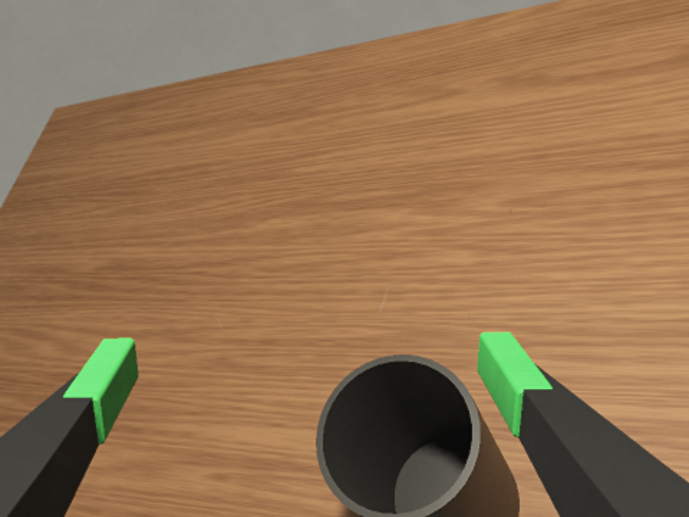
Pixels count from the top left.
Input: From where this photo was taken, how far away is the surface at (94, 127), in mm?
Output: About 665 millimeters
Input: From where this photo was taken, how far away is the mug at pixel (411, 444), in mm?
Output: About 338 millimeters
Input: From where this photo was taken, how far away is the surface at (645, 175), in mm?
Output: About 395 millimeters
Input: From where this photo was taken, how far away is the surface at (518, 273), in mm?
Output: About 389 millimeters
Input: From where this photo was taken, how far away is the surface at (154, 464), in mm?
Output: About 406 millimeters
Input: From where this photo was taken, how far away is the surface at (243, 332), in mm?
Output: About 439 millimeters
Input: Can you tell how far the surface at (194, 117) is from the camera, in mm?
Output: About 606 millimeters
